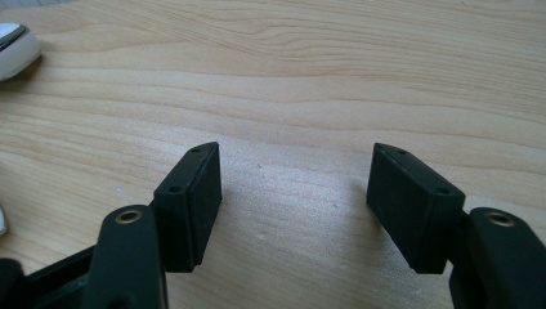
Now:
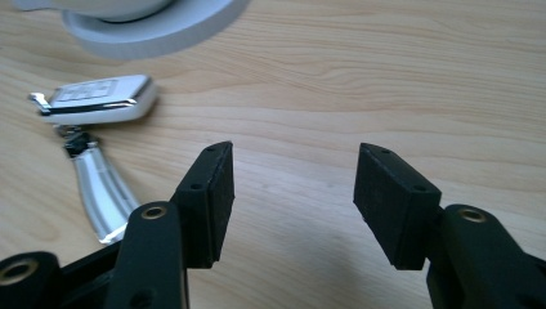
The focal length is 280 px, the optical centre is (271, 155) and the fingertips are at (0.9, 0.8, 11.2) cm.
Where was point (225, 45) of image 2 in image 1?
out of view
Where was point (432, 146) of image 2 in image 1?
[381, 117]
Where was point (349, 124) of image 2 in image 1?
[286, 91]
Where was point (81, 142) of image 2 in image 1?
out of view
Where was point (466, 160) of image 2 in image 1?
[418, 133]
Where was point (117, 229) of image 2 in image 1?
out of view
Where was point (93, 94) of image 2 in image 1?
out of view
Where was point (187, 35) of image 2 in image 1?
out of view
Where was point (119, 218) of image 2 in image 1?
out of view
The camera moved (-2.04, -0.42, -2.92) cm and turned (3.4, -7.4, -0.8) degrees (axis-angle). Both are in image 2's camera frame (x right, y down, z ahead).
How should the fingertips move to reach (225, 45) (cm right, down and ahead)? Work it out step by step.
In image 1: out of view, so can't triangulate
Depth ≈ 21.3 cm
Right of the camera = (x − centre x) × depth / focal length = (225 − 271) × 21.3 / 280 = -3.5 cm
Down from the camera = (y − centre y) × depth / focal length = (45 − 155) × 21.3 / 280 = -8.4 cm
From the fingertips = (right, down, depth) − fingertips = (-3.5, -8.4, 21.3) − (0.9, 0.8, 11.2) = (-4.4, -9.2, 10.1) cm
Would the fingertips close on that exact spot? no
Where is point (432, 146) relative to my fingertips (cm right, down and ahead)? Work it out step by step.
In image 1: (381, 117)
Lens distortion: small
Without the rotation = (381, 117) rotated by (-3.4, 7.4, 0.8) degrees = (425, 134)
Parallax in y = 134 − 146 = -12 px
Pixels from centre = 134 − 155 = -21 px
Depth = (focal length × move down − pixels from centre × move ahead) / parallax = (280 × (-0.42) − (-21) × (-2.92)) / (-12) = (-117.6 − 61.32) / (-12) = -178.92 / (-12) = 14.9 cm
Right of the camera = (x − centre x) × depth / focal length = (432 − 271) × 14.9 / 280 = 8.6 cm
Down from the camera = (y − centre y) × depth / focal length = (146 − 155) × 14.9 / 280 = -0.5 cm
From the fingertips = (right, down, depth) − fingertips = (8.6, -0.5, 14.9) − (0.9, 0.8, 11.2) = (7.7, -1.3, 3.7) cm
Would the fingertips close on that exact spot? no
